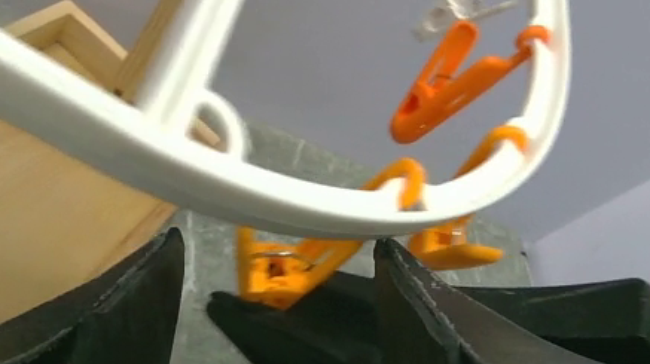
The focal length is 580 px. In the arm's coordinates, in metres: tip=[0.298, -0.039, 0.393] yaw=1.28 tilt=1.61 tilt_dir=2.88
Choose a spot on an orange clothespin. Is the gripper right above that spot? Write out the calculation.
Orange clothespin: pixel (441, 92)
Spot straight below the gripper: (278, 248)
Error right in the picture ≈ 0.070 m
Error up in the picture ≈ 0.103 m
Picture right, in the arm's axes = (cos(yaw), sin(yaw)) = (cos(1.28), sin(1.28)) = (0.287, 0.958)
Picture up, in the arm's axes = (-sin(yaw), cos(yaw)) = (-0.958, 0.287)
Move = error right × picture right + error up × picture up = 0.070 × (0.287, 0.958) + 0.103 × (-0.958, 0.287) = (-0.079, 0.097) m
Goal = tip + move = (0.298, -0.039) + (-0.079, 0.097) = (0.219, 0.058) m
Distance to move = √((-0.079)² + 0.097²) = 0.125 m
Lined up (within 0.02 m)? 0.125 ≥ 0.02, so no
